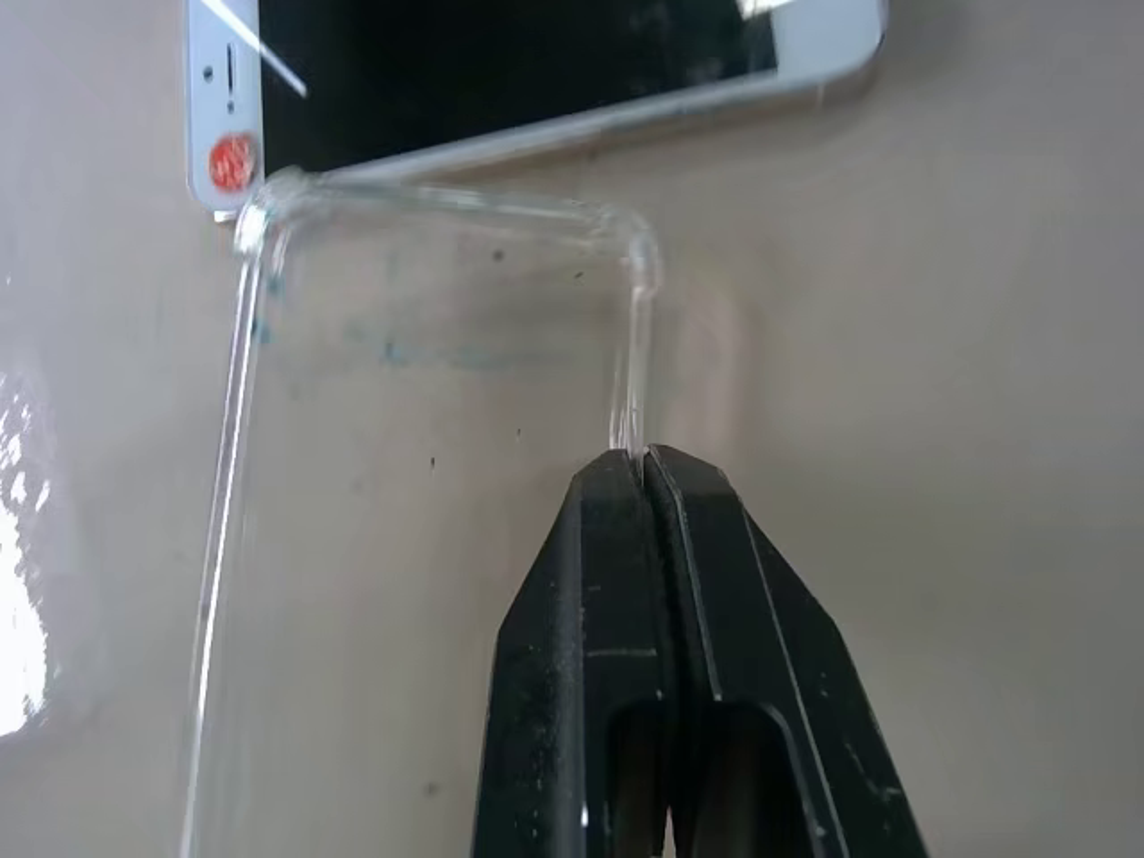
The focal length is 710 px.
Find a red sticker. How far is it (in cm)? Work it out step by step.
Pixel: (233, 156)
Opposite edges: (232, 134), (232, 192)
Span in pixels = 192 - 134 = 58 px
True span ≈ 1.1 cm
Depth = focal length · true span / span in pixels = 710 · 1.1 / 58 = 13.5 cm
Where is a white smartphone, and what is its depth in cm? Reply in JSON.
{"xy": [403, 102], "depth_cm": 11.9}
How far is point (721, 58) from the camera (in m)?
0.104
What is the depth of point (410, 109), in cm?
11.8
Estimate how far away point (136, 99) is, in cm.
13.6
